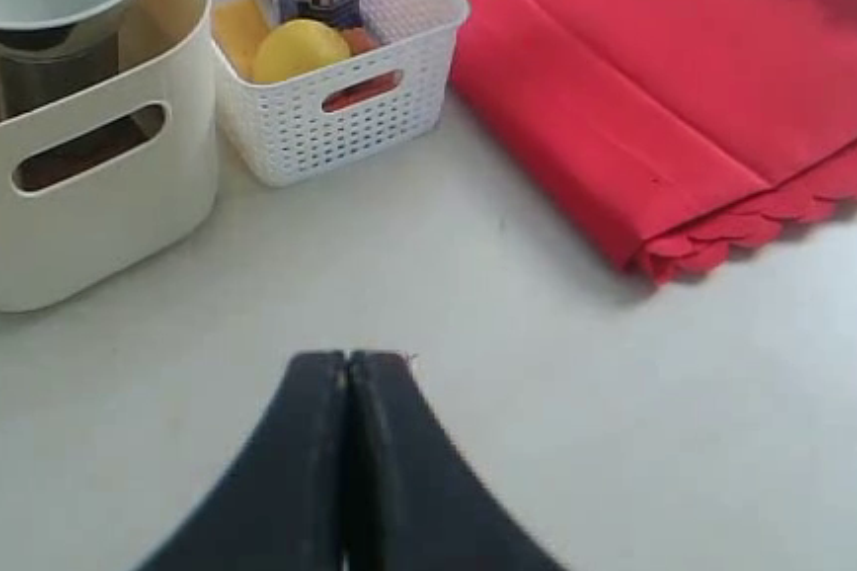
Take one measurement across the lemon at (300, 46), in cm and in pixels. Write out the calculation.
Real size: about 5.4 cm
Opposite edges: (254, 62), (338, 33)
Size in pixels = sqrt((338 - 254)^2 + (62 - 33)^2) = 89 px
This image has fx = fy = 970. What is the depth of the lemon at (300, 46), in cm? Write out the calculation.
Distance = focal length * real size / size in pixels = 970 * 5.4 / 89 = 58.9 cm
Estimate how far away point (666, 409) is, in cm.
47.4
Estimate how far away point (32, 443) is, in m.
0.466
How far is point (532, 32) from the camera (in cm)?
67.0
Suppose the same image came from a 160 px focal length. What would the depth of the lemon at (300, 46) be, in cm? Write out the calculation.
Distance = focal length * real size / size in pixels = 160 * 5.4 / 89 = 9.7 cm
